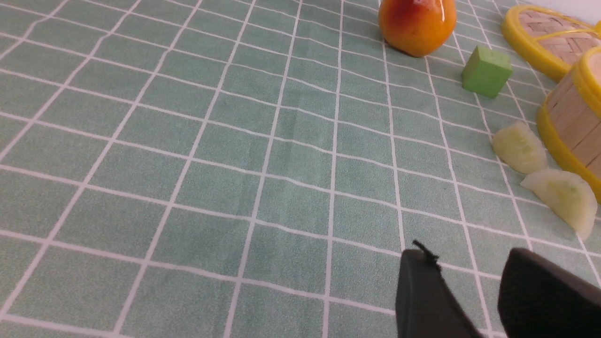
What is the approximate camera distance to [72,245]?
0.689 ft

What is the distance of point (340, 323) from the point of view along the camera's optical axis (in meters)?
0.22

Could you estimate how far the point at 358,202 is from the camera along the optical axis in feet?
0.93

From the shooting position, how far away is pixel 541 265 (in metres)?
0.10

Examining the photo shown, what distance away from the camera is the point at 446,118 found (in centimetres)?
38.7

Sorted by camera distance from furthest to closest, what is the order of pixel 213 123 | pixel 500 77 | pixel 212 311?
pixel 500 77
pixel 213 123
pixel 212 311

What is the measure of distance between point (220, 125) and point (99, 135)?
0.08m

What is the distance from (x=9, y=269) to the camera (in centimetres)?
19.4

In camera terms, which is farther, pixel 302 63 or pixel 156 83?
pixel 302 63

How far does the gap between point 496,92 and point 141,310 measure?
15.18 inches

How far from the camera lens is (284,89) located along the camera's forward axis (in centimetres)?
35.1

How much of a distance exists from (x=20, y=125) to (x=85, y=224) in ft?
0.28

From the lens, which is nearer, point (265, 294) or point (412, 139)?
point (265, 294)

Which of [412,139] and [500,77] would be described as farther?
[500,77]

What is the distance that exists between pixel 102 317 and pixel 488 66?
0.39 metres

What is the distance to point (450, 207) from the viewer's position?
12.03 inches

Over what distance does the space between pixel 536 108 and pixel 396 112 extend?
0.595 ft

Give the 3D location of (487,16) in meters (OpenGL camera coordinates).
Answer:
(0.264, 0.227, -0.612)

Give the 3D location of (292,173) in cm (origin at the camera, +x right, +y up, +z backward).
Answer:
(-0.7, 0.1, -28.6)

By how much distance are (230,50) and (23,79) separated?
0.516 feet

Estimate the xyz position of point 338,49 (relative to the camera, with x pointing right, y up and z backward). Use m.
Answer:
(0.035, 0.125, -0.423)

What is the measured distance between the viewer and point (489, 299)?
0.843ft

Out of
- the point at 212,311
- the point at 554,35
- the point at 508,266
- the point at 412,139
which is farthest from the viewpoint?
the point at 554,35
